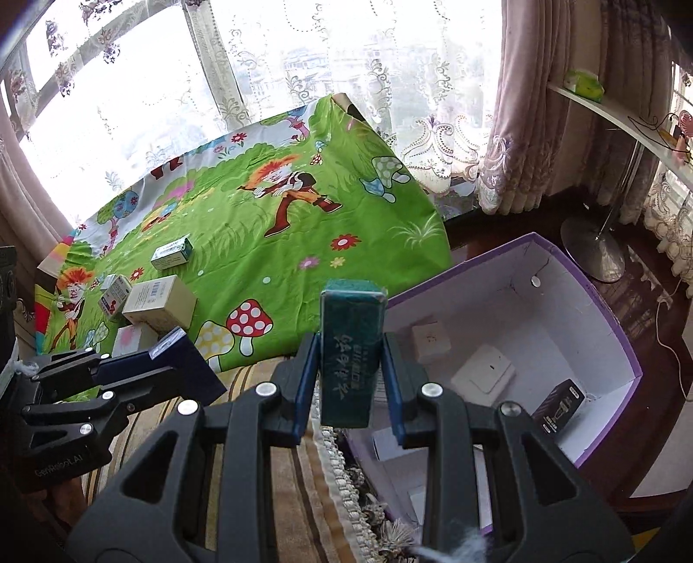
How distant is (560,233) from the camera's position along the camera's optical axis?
99.3cm

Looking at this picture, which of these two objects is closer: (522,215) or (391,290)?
(391,290)

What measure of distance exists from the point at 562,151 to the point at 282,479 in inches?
57.34

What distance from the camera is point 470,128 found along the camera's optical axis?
35.11 inches

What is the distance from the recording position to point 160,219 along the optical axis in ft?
1.646

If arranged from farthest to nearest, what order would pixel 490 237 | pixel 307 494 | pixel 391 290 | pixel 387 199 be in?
pixel 490 237 → pixel 387 199 → pixel 391 290 → pixel 307 494

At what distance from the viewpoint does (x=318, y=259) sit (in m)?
0.326

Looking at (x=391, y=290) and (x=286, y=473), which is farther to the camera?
(x=391, y=290)

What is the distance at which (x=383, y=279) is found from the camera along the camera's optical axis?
0.947 feet

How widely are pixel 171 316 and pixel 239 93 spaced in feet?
2.029

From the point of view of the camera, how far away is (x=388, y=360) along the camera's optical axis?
3.93 inches

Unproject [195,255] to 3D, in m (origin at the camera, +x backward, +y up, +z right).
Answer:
(-0.377, 0.022, -0.251)

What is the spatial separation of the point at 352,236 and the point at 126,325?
0.361 m

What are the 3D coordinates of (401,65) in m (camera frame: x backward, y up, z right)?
(-0.627, 0.621, 0.153)

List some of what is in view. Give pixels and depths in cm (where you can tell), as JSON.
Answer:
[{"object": "purple-rimmed cardboard bin", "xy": [607, 320]}, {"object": "wrapped teal carton", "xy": [352, 346], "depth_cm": 11.0}]

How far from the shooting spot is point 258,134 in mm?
609

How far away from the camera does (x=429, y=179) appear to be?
1010mm

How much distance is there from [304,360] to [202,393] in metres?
0.096
